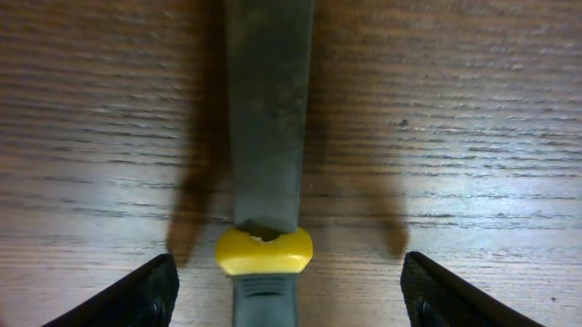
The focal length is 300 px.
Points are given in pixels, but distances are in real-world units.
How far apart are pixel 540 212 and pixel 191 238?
0.369ft

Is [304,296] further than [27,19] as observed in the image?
Yes

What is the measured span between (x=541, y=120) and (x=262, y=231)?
0.261 feet

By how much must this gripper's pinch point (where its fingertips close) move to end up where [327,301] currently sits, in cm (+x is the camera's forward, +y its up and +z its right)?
(1.9, -2.0, 1.5)

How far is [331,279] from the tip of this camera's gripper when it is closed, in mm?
22

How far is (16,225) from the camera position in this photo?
0.096 metres

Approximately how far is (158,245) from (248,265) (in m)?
0.041

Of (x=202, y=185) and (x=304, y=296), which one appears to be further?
(x=304, y=296)

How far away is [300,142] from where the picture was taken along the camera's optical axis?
69 millimetres

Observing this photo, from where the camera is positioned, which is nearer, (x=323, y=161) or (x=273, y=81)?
(x=273, y=81)

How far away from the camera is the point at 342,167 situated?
83mm

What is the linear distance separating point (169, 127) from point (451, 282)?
8.0cm

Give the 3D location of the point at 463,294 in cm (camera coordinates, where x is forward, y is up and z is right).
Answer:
(6.5, -2.9, 3.8)

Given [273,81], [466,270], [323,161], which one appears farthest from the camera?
[466,270]

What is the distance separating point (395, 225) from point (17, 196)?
0.118 meters

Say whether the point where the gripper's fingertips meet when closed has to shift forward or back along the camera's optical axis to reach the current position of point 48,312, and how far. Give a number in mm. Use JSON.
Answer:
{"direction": "forward", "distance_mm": 24}

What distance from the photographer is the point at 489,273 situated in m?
0.107

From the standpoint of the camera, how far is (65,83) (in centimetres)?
7.0

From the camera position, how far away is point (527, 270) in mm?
106

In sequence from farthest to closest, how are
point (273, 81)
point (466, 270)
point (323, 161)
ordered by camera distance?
point (466, 270)
point (323, 161)
point (273, 81)

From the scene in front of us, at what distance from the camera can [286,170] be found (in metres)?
0.070

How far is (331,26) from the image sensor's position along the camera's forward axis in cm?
6.4

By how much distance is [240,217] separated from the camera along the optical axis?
0.249 feet

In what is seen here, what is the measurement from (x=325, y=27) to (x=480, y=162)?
59 millimetres

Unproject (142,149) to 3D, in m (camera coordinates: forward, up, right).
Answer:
(0.080, 0.004, -0.041)

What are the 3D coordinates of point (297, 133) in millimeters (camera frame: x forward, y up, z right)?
(67, 7, 1)

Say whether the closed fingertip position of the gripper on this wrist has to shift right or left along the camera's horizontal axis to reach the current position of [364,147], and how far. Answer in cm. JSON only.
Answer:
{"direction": "right", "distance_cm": 2.0}
